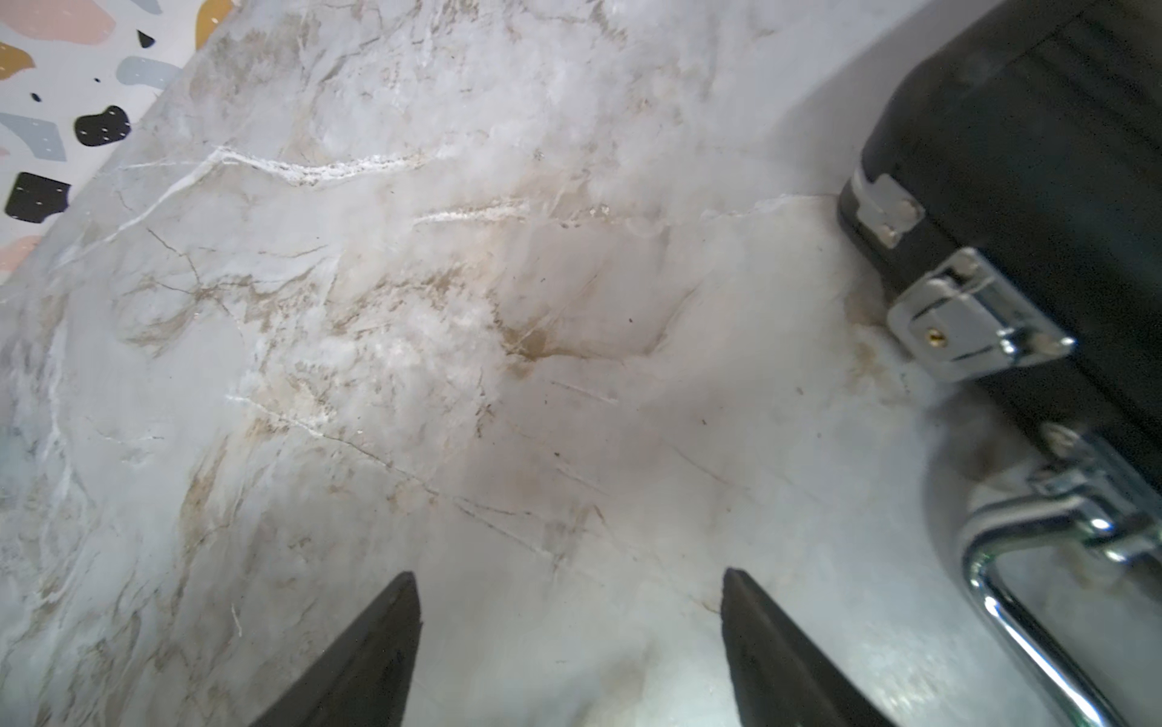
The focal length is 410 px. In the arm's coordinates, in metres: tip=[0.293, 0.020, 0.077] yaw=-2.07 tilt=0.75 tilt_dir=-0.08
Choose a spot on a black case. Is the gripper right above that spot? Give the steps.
Black case: at (1036, 159)
Where the gripper would land: (636, 541)
Gap right in the picture ≈ 0.096 m
Gap up in the picture ≈ 0.082 m
Picture right, in the arm's axes = (cos(yaw), sin(yaw)) = (cos(-2.07), sin(-2.07)) = (-0.479, -0.878)
Picture up, in the arm's axes = (-sin(yaw), cos(yaw)) = (0.878, -0.479)
Move = gap right * picture right + gap up * picture up = 0.096 * (-0.479, -0.878) + 0.082 * (0.878, -0.479) = (0.026, -0.124) m
Goal = tip + move = (0.293, 0.020) + (0.026, -0.124) = (0.319, -0.104) m
Distance to move = sqrt(0.026^2 + (-0.124)^2) = 0.127 m
Lined up (within 0.02 m)? 0.127 >= 0.02, so no
